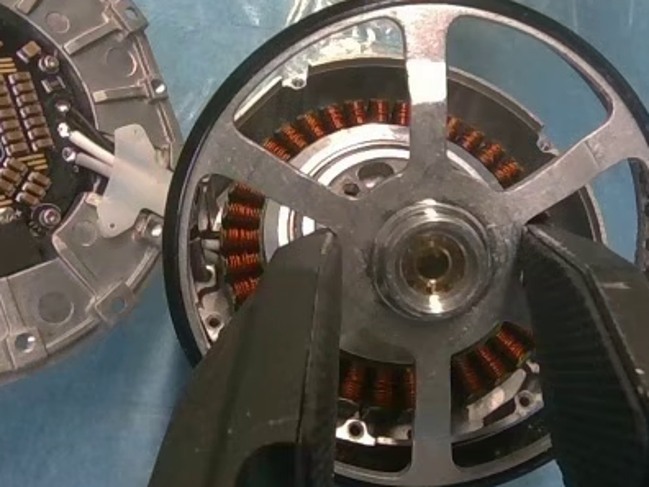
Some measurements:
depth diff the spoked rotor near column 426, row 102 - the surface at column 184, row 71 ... -10.2 centimetres.
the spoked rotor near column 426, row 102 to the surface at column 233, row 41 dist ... 12.6 centimetres.
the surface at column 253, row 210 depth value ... 11.1 centimetres.
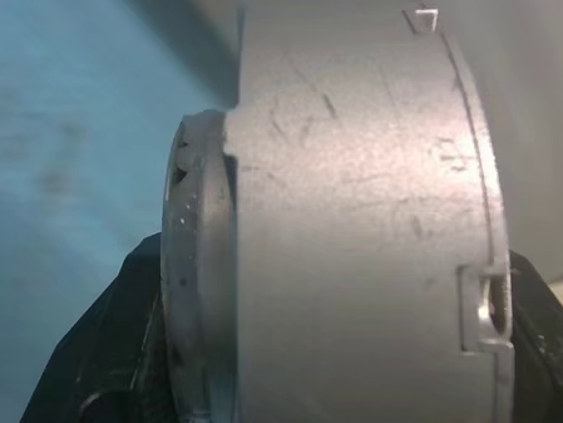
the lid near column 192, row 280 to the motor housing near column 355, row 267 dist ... 2.2 centimetres.
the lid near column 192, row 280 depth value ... 6.7 centimetres.
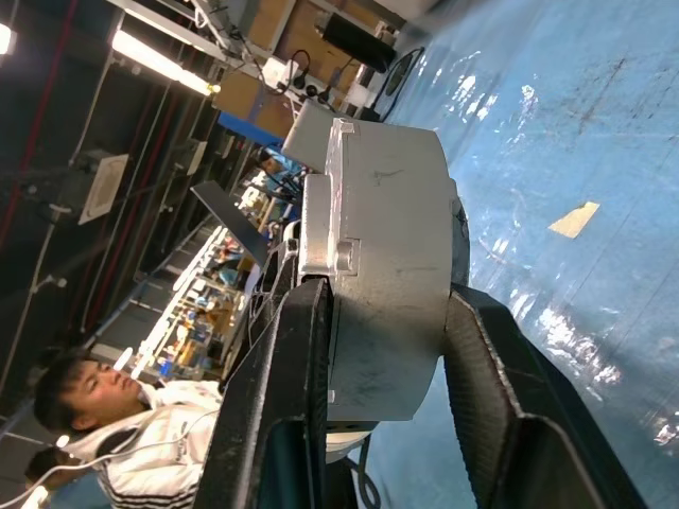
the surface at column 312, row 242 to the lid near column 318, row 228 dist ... 0.4 centimetres.
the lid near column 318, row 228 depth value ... 10.2 centimetres.
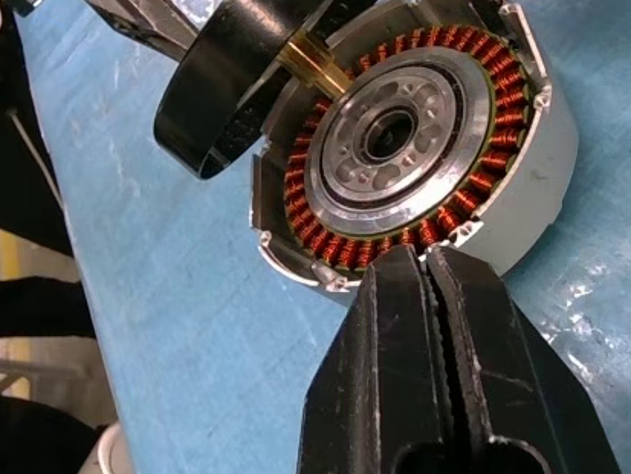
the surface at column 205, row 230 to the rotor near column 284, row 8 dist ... 13.2 centimetres.
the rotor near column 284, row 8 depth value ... 11.6 centimetres.
